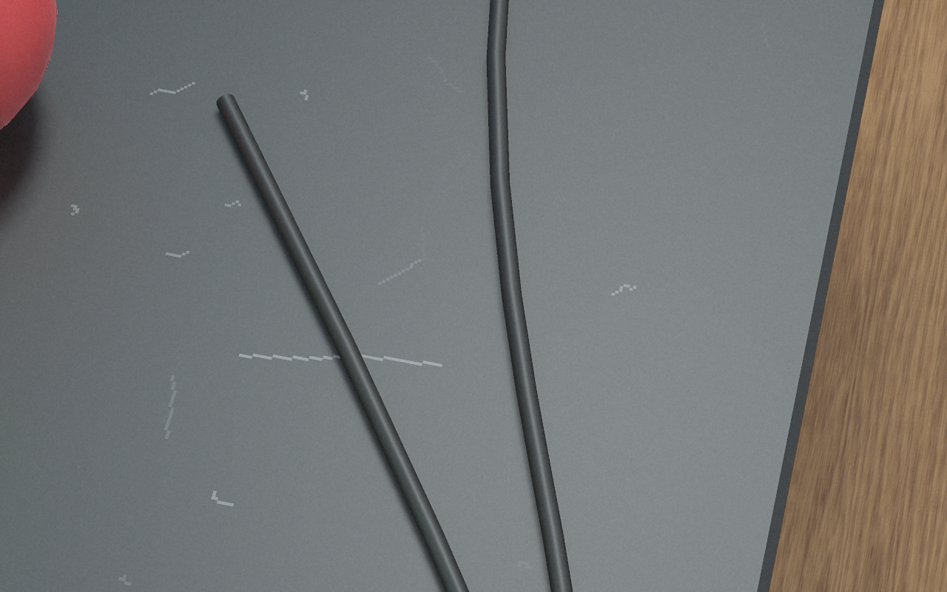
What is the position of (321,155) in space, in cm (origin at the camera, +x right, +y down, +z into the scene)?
(-3.2, -2.9, 64.6)

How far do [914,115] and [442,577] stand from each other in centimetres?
97.8

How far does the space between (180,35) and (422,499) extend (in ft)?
0.421

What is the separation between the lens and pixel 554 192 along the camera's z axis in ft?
2.104

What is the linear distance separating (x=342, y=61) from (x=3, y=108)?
0.077 m

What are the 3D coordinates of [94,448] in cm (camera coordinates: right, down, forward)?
(-7.4, 3.0, 60.7)

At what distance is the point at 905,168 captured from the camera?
4.959 ft

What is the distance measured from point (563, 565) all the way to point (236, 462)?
0.224 feet

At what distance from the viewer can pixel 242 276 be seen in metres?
0.629

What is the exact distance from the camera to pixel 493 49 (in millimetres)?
657

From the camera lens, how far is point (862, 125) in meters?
1.526

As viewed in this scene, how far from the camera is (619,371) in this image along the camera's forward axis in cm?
61.7

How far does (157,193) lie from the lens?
64.1 centimetres

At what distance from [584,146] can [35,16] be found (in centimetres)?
11.7

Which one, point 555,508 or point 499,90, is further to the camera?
point 499,90

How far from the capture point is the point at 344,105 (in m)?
0.654

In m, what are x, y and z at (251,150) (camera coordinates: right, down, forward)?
(-0.046, -0.030, 0.642)

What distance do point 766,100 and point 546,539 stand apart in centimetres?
11.8

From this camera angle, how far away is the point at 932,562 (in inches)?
54.75
